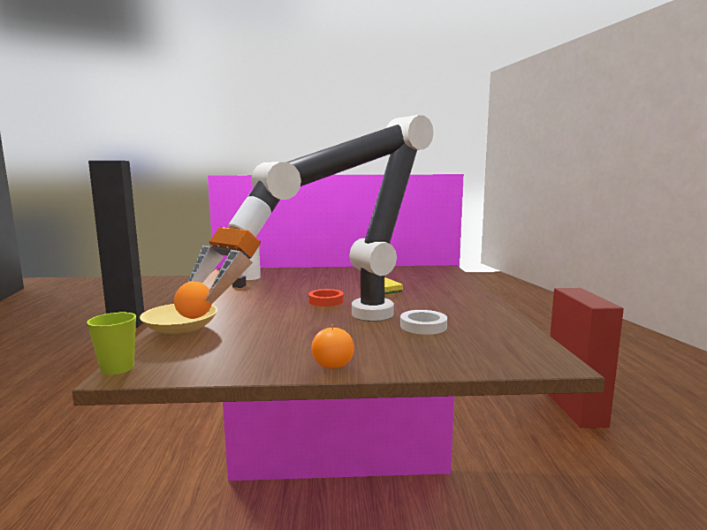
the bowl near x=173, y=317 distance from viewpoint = 1.13 m.
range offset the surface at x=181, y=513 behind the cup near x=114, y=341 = 0.93 m.
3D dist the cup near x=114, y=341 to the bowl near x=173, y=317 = 0.30 m.
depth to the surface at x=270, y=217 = 1.73 m.
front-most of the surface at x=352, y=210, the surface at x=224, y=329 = The surface at x=224, y=329.
